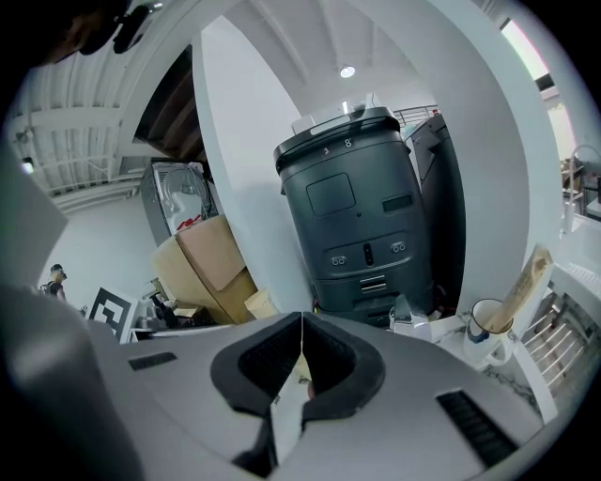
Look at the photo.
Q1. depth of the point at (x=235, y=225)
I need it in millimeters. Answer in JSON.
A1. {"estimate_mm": 555}

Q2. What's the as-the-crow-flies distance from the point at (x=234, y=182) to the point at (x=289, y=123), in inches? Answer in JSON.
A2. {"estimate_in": 60.8}

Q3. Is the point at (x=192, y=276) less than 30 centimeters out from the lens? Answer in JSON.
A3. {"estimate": false}

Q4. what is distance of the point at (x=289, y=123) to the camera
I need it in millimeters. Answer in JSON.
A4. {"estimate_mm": 1456}

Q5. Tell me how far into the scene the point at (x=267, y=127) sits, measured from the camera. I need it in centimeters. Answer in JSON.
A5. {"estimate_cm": 87.5}

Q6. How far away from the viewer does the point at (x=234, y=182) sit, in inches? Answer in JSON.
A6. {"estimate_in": 20.4}

